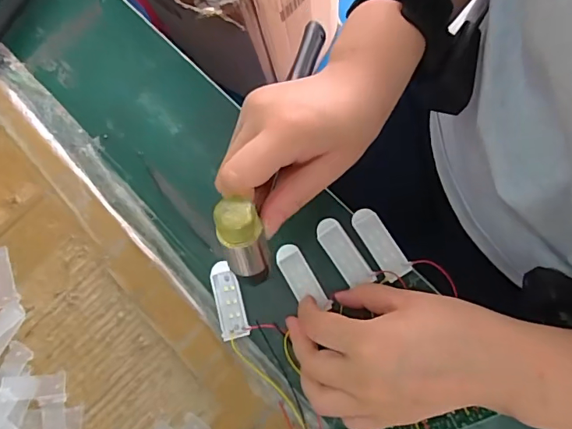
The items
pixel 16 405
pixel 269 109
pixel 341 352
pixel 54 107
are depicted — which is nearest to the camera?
pixel 269 109

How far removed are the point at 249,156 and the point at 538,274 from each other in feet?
0.745

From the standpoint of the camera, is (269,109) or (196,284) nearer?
(269,109)

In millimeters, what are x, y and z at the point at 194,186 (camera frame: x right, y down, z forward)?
(-75, -24, 383)

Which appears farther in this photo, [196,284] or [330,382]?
[196,284]

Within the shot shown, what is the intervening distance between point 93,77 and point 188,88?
0.093 m

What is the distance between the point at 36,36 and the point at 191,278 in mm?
273

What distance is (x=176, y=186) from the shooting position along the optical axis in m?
0.385

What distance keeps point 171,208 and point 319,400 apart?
0.618 ft

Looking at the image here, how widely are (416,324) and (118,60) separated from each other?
0.336 meters

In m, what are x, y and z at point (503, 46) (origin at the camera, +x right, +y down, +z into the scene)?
(0.148, -0.115, 0.304)

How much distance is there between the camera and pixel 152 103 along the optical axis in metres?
0.400

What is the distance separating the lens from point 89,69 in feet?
1.363

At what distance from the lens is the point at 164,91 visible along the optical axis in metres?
0.399

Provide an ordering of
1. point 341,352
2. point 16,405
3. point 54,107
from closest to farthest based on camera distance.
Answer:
point 341,352 < point 16,405 < point 54,107

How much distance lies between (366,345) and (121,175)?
0.246 m

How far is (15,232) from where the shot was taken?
391mm

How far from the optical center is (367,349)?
27.1 cm

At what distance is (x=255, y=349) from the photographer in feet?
1.156

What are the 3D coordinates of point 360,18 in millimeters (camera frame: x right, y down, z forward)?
(51, -133, 304)

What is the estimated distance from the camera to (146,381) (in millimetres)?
361

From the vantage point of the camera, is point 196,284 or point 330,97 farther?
point 196,284

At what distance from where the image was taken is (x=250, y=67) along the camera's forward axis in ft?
3.198
